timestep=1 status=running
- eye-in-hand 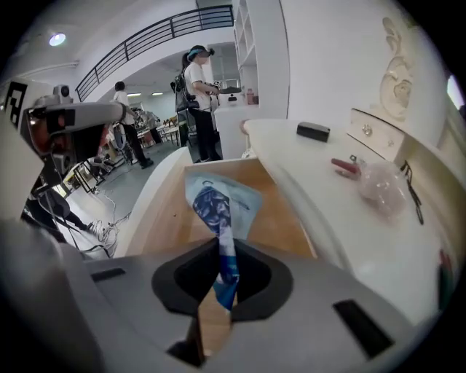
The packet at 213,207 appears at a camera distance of eleven centimetres.
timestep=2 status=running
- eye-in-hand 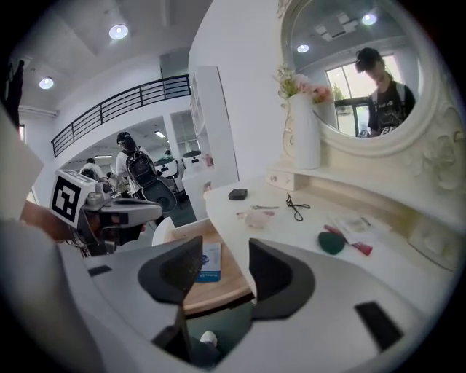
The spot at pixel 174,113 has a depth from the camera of two hundred fifty-one centimetres.
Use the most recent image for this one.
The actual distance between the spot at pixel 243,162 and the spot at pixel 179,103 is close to two hundred eighty-nine centimetres.
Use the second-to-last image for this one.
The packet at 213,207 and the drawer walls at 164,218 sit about twelve centimetres from each other.
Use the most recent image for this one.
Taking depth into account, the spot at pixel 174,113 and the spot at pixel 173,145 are ninety centimetres apart.
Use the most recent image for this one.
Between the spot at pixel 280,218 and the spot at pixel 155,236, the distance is forty-two centimetres.
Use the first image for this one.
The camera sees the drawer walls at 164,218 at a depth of seventeen centimetres.
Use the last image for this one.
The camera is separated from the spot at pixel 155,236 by thirty-three centimetres.
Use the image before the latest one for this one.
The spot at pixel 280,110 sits seventy-four centimetres from the camera.
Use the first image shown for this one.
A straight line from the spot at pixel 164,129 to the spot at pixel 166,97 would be one hundred sixty centimetres long.
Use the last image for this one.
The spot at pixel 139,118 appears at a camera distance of two hundred eighteen centimetres.
